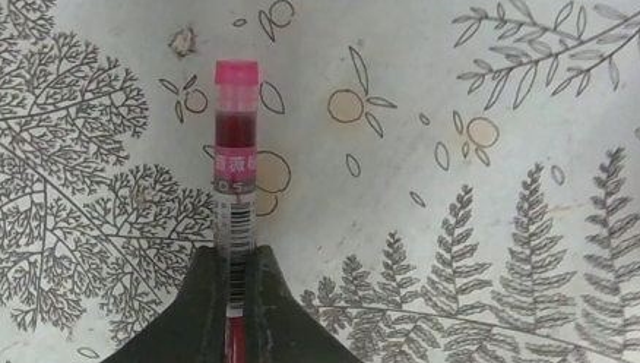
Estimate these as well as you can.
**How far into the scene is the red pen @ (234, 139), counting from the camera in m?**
About 0.135 m.

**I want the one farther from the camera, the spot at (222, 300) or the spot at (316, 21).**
The spot at (316, 21).

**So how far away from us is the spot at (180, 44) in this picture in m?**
About 0.145 m.

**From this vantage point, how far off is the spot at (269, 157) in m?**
About 0.154 m.

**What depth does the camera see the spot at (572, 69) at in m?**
About 0.158 m.

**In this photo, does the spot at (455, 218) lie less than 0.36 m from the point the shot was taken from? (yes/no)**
Yes.

